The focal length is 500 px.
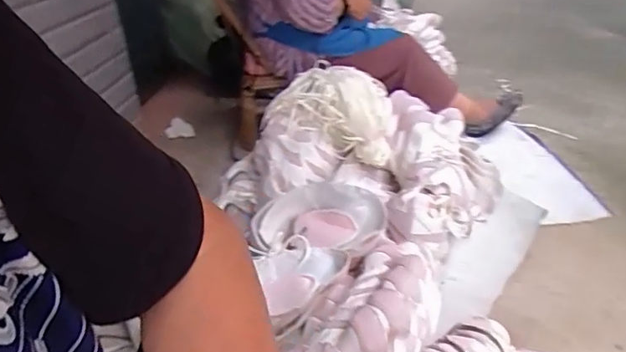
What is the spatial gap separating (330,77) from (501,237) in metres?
0.578

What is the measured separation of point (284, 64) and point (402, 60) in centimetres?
39.3

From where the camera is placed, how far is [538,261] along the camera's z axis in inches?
46.05

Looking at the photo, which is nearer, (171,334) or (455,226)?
(171,334)

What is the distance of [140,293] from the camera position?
28.5 cm

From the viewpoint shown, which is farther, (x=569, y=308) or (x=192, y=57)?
(x=192, y=57)

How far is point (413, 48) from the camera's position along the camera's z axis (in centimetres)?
159.0

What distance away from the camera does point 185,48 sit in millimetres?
2044

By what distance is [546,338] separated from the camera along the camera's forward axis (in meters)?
1.001

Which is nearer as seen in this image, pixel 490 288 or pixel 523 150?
pixel 490 288

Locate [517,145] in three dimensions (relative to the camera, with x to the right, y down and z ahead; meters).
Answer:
(0.680, -0.103, 1.639)

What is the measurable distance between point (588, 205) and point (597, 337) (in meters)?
0.497

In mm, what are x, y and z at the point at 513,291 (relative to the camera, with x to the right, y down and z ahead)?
(446, 257, 1101)

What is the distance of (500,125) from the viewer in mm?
1705

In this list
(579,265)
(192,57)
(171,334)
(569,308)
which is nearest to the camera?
(171,334)

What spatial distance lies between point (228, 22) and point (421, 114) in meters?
0.659

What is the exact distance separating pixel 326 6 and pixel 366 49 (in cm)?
23.7

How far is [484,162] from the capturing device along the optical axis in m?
1.370

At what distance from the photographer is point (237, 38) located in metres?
1.510

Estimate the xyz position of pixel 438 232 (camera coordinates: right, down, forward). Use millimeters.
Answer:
(262, 119, 1042)

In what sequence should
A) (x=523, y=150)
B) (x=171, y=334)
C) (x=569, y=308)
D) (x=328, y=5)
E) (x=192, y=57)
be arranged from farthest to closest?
1. (x=192, y=57)
2. (x=523, y=150)
3. (x=328, y=5)
4. (x=569, y=308)
5. (x=171, y=334)

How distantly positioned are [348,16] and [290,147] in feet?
1.789

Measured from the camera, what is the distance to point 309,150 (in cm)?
120.0
